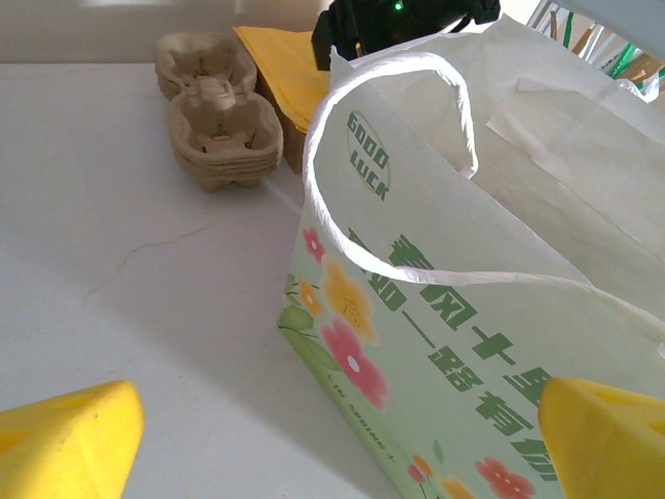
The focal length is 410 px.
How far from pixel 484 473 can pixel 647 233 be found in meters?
0.14

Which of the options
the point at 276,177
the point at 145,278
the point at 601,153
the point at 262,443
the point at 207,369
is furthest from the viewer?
the point at 276,177

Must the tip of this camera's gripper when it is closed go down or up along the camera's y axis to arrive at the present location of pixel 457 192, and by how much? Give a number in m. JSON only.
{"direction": "up", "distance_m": 0.053}

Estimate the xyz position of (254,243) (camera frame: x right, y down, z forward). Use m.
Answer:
(-0.079, -0.005, 0.410)

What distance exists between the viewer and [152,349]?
328mm

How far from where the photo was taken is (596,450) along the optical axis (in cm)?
7.5

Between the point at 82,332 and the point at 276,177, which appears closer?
the point at 82,332

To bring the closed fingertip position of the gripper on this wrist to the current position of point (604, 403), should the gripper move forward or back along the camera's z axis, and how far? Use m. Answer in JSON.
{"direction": "back", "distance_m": 0.017}

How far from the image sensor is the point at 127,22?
0.51 metres

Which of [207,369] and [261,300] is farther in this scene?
[261,300]

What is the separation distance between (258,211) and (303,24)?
0.34 metres

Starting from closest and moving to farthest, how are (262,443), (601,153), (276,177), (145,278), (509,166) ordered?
(601,153), (509,166), (262,443), (145,278), (276,177)

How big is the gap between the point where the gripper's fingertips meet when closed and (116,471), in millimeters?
49

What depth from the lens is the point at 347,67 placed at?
0.503 feet

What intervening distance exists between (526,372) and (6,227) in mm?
423

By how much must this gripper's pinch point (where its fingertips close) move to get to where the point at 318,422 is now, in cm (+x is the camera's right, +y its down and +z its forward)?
(-1.3, 10.4, 23.1)

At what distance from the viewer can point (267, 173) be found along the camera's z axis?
40.9 cm

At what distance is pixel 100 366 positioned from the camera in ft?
1.02

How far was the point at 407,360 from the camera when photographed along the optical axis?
0.666 feet

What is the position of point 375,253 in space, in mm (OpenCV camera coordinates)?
(19, 2, 185)

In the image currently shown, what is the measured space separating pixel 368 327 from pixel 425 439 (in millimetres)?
73

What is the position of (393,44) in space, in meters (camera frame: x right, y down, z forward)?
(0.059, -0.198, 0.394)

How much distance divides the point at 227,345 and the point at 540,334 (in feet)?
0.88

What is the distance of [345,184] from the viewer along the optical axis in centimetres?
18.4

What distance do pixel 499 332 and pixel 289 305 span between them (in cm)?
19.8

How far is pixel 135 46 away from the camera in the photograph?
0.54 meters

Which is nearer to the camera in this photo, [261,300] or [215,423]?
[215,423]
